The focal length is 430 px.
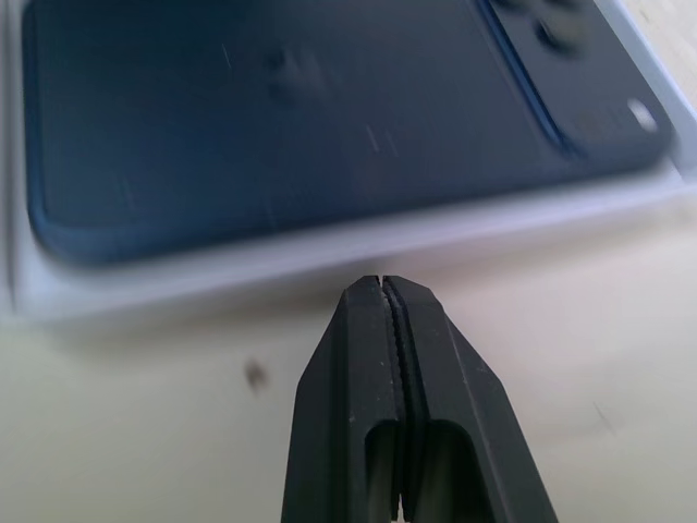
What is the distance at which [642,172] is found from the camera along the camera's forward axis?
0.11 meters

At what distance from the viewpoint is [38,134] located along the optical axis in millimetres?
86

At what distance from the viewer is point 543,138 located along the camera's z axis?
10.5cm

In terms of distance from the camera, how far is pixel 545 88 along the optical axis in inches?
4.32

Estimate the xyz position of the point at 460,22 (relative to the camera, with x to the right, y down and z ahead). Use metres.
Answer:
(0.031, -0.063, 0.113)

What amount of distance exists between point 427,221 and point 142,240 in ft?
0.20

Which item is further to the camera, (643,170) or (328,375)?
(643,170)

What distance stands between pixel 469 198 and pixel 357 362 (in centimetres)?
5.2

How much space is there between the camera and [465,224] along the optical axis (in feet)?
0.33

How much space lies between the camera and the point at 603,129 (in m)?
0.11

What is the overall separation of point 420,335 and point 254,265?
0.04 m

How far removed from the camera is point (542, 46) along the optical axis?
11.4 centimetres

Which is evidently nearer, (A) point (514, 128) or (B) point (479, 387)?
(B) point (479, 387)

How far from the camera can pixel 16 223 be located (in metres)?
0.09

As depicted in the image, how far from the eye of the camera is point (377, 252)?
0.10 metres

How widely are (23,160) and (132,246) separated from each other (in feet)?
0.10

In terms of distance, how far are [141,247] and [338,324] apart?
1.64 inches

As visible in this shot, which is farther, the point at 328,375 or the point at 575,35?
the point at 575,35

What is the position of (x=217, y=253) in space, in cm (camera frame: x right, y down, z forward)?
(-2.5, -0.1, 8.6)

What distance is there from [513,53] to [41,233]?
117mm

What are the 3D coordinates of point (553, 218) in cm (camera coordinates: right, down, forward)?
(5.4, -1.1, 10.9)
